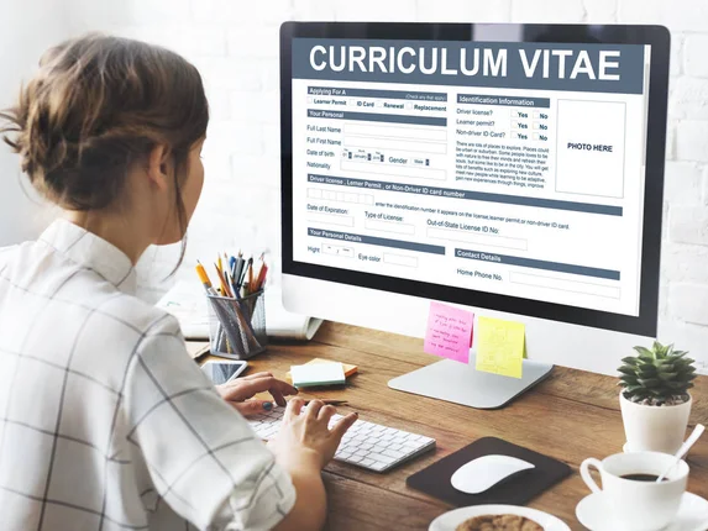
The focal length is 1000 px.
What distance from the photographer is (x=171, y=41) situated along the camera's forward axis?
7.34ft

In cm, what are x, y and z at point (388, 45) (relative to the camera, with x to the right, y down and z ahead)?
(5, -31, 142)

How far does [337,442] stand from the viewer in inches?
48.6

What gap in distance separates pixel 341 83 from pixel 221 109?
757mm

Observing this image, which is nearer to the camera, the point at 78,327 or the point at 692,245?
the point at 78,327

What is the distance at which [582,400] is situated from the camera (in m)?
1.44

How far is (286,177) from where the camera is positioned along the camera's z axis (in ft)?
5.18

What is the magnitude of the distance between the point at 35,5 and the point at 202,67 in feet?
1.48

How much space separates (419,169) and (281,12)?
0.76 metres

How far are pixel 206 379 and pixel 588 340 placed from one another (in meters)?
0.56

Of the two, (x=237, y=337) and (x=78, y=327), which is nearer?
(x=78, y=327)

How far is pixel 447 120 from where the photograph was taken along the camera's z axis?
1.38m

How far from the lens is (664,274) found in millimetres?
1682

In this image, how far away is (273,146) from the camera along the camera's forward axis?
83.3 inches

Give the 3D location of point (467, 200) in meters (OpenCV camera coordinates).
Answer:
(0.16, -0.09, 1.38)

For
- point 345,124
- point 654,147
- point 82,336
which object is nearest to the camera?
point 82,336

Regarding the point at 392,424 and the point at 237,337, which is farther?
the point at 237,337

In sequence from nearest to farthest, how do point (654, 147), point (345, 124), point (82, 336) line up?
point (82, 336) → point (654, 147) → point (345, 124)

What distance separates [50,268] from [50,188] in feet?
0.29

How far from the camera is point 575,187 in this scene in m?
1.29

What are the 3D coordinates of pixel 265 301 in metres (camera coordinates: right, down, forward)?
(-0.16, 0.07, 1.80)

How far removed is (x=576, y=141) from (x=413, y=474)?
467 millimetres

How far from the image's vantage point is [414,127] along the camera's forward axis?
1410mm
